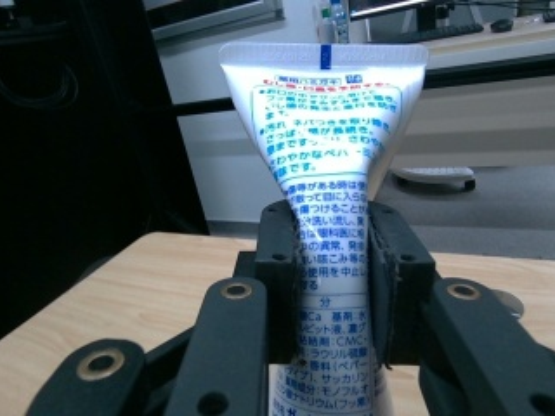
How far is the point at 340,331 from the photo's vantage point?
8.7 centimetres

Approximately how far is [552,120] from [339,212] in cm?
138.8

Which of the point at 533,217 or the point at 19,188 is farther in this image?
the point at 533,217

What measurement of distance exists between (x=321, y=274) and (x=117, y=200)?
5.158ft

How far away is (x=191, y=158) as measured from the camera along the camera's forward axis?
1789 mm

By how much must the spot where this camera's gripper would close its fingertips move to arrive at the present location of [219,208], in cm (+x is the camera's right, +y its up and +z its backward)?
(-29.5, 0.2, -175.8)

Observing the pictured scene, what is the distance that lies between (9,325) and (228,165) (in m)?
0.98

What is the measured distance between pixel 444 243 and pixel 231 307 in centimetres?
158.8

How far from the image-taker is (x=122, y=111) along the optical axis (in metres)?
1.36

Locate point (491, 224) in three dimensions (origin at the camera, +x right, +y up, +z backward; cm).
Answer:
(90.6, -7.0, -154.6)

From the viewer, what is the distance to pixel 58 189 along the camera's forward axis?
133.6 cm

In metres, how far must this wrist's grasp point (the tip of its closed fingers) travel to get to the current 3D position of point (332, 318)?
0.03

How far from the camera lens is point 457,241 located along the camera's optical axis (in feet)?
4.87

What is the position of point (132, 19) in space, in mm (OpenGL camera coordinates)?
(-490, 640, -1298)

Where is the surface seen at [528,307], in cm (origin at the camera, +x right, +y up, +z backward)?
(24.0, -9.6, -34.8)

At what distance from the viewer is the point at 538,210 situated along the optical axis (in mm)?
1559

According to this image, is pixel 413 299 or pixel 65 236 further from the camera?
pixel 65 236

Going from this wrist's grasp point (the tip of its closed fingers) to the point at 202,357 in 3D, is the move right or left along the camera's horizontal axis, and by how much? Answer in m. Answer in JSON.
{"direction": "left", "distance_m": 0.025}

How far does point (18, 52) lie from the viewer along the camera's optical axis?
1231 mm

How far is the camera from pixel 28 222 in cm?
126.0

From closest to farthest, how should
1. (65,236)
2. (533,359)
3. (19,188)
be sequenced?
(533,359), (19,188), (65,236)

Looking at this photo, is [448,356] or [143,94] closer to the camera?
[448,356]

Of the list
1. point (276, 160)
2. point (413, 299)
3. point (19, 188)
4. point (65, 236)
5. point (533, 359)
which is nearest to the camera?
point (533, 359)

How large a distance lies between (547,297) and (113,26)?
1.45 meters

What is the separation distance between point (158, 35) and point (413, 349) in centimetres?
175.5

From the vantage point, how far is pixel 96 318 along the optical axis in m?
0.48

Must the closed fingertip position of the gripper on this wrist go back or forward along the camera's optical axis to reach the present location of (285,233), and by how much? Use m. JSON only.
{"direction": "back", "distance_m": 0.025}
